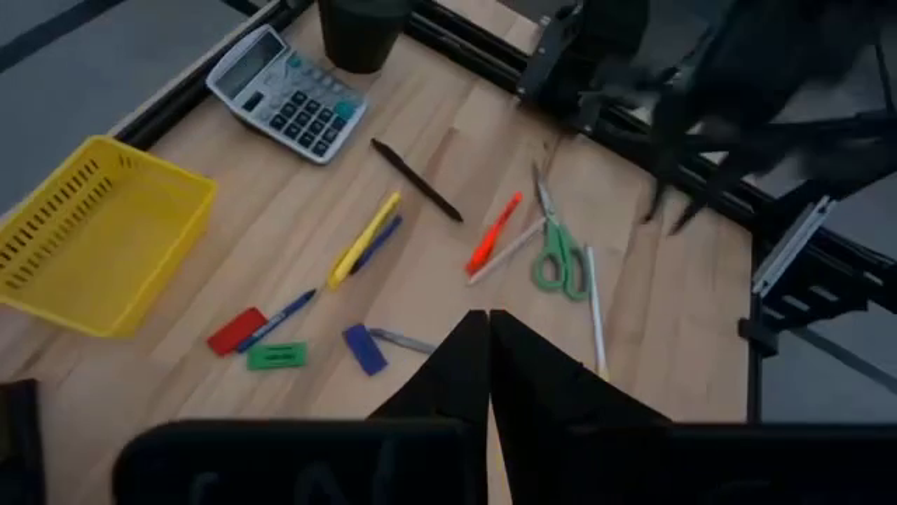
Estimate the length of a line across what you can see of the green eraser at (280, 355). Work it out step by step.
Physical size ≈ 4.8 cm
Opposite edges: (248, 358), (305, 354)
Size in pixels = √((305 - 248)² + (358 - 354)²) = 57 px
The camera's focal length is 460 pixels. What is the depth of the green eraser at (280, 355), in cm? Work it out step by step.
Depth = focal length × physical size / size in pixels = 460 × 4.8 / 57 = 38.7 cm
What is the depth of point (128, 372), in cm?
36.5
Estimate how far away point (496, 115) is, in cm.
63.0
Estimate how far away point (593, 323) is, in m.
0.525
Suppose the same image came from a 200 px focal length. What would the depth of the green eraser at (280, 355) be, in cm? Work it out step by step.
Depth = focal length × physical size / size in pixels = 200 × 4.8 / 57 = 16.8 cm
